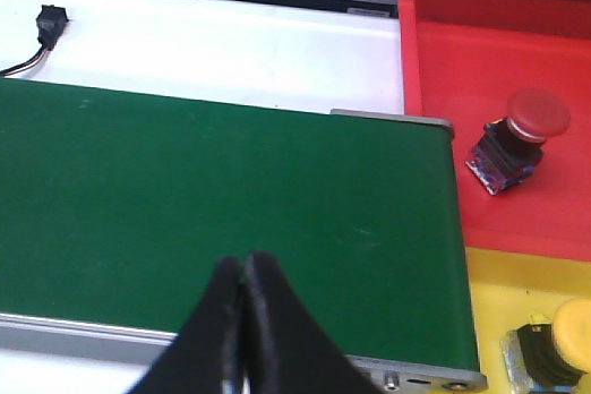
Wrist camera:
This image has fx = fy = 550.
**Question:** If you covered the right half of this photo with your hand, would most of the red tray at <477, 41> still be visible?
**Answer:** no

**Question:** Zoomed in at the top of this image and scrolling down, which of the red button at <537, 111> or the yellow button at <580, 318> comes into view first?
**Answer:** the red button

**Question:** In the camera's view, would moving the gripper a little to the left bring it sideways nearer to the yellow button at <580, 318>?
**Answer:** no

